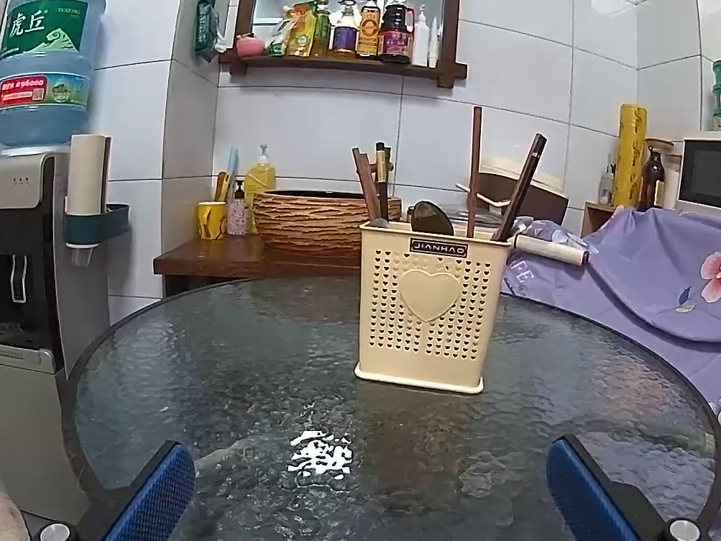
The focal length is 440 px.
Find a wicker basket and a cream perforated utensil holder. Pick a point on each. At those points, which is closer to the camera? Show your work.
Wicker basket: at (294, 221), depth ≈ 97.3 cm
Cream perforated utensil holder: at (430, 293), depth ≈ 41.0 cm
Depths: 41.0 < 97.3
Answer: cream perforated utensil holder
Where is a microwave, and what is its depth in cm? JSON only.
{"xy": [717, 179], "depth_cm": 85.6}
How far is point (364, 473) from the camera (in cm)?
30.6
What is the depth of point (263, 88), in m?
1.241
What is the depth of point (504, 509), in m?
0.272
